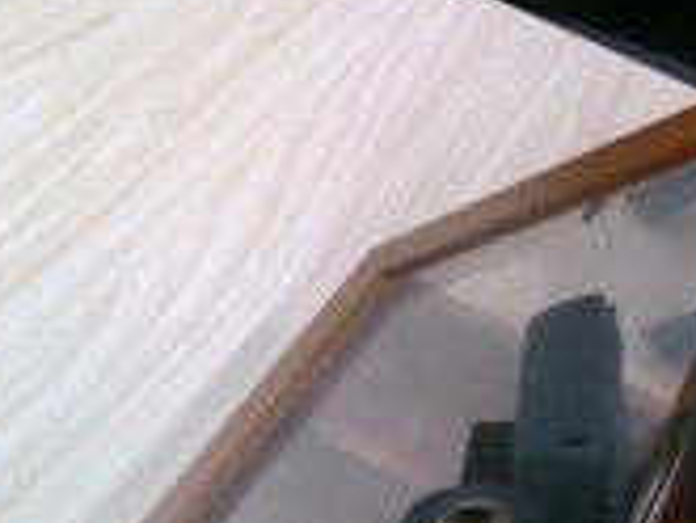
[request] Which is the far one, the point at column 170, row 288 or the point at column 419, row 158?
[reply] point at column 419, row 158
[request] Which has the larger distance to the camera, the point at column 200, row 141 or the point at column 14, row 436?
[reply] point at column 200, row 141
[request] I'd like to know which is nearer the camera: the point at column 166, row 284 or the point at column 314, row 111.
[reply] point at column 166, row 284
[request] Camera distance of the point at column 246, row 229 in inches? No need to be exact. Just the number.
[reply] 16
